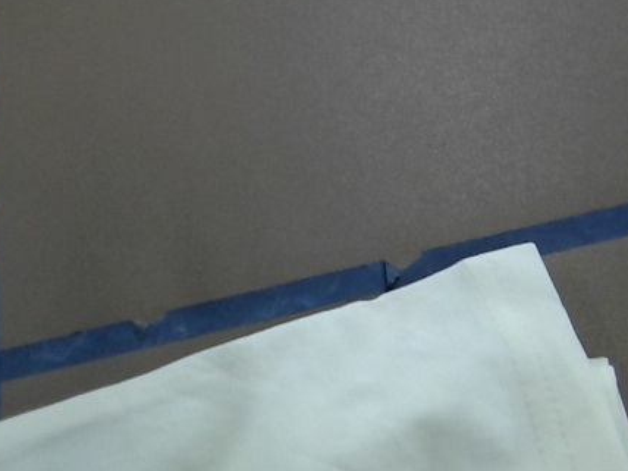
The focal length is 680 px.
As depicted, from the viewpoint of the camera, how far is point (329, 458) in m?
0.179

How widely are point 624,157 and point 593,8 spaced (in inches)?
2.28

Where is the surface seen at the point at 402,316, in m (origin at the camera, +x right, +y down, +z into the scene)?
(0.025, 0.023, 0.192)

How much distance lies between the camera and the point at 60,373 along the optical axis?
0.651ft

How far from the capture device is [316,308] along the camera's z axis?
7.83 inches

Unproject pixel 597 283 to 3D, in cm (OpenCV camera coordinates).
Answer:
(8.1, 1.4, 19.4)

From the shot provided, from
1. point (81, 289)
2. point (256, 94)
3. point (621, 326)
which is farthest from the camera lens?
point (256, 94)

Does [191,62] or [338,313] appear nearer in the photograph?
[338,313]

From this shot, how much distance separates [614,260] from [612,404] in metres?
0.043

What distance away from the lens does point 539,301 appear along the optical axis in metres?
0.189

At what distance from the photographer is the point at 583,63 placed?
0.224 meters

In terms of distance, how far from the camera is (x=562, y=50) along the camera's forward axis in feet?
0.744

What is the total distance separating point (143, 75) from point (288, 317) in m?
0.104

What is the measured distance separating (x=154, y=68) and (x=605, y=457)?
18.8 cm

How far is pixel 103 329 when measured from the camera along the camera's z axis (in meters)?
0.203

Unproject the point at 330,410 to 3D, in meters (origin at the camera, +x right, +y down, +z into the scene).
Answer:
(0.005, 0.048, 0.184)

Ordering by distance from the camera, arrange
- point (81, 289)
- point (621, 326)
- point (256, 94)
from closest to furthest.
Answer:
point (621, 326) < point (81, 289) < point (256, 94)

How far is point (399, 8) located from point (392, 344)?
121 millimetres

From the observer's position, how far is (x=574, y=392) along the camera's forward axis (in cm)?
17.9

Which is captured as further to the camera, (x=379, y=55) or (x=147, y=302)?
(x=379, y=55)

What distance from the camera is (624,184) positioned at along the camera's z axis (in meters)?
0.205

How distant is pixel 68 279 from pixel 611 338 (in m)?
0.161

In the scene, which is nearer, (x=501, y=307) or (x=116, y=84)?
(x=501, y=307)
